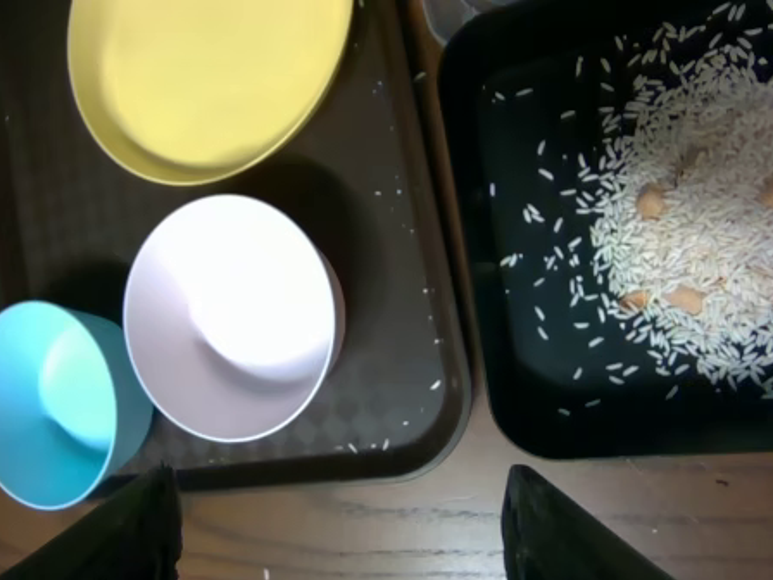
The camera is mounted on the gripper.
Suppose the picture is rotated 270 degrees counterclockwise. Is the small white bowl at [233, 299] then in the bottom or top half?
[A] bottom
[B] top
B
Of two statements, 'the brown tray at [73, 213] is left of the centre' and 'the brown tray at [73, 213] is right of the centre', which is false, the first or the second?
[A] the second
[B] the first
A
